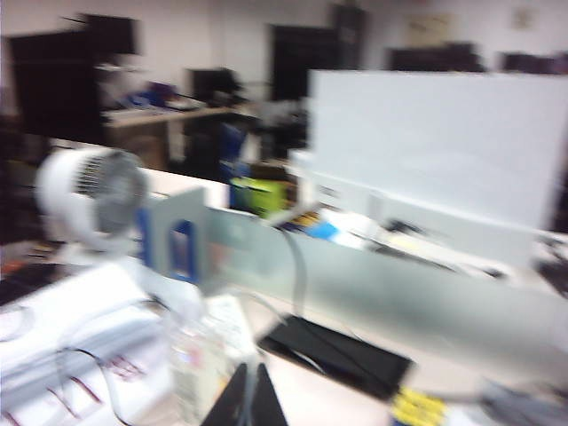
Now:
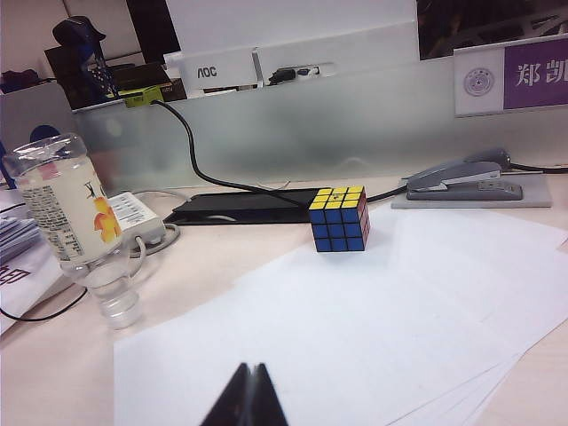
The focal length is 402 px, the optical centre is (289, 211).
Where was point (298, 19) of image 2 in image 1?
[420, 187]
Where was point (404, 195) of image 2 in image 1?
[483, 407]
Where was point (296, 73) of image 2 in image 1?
[408, 227]
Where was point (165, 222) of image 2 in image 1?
[258, 345]
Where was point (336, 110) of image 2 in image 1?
[437, 295]
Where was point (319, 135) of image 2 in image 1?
[414, 307]
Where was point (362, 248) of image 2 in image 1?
out of view
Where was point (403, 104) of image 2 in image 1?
[503, 317]
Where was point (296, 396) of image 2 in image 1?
out of view
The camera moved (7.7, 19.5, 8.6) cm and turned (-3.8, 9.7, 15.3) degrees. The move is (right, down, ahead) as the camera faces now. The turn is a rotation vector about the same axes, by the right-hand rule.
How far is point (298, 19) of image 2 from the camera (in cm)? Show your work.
Match in image 1: (420, 187)
Lens distortion: small
Corrected for the turn = (420, 187) rotated by (3.8, -9.7, -15.3) degrees = (336, 138)
Disparity in y = 138 − 19 = 119 px
Pixels from centre = 138 − 211 = -73 px
Depth = (focal length × move down − pixels from centre × move ahead) / disparity = (402 × 19.5 − (-73) × 8.6) / 119 = (7839 − (-627.8)) / 119 = 8466.8 / 119 = 71.1 cm
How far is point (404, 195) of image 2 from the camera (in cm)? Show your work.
Match in image 1: (483, 407)
Lens distortion: small
Corrected for the turn = (483, 407) rotated by (3.8, -9.7, -15.3) degrees = (438, 319)
Disparity in y = 319 − 195 = 124 px
Pixels from centre = 319 − 211 = 108 px
Depth = (focal length × move down − pixels from centre × move ahead) / disparity = (402 × 19.5 − 108 × 8.6) / 124 = (7839 − 928.8) / 124 = 6910.2 / 124 = 55.7 cm
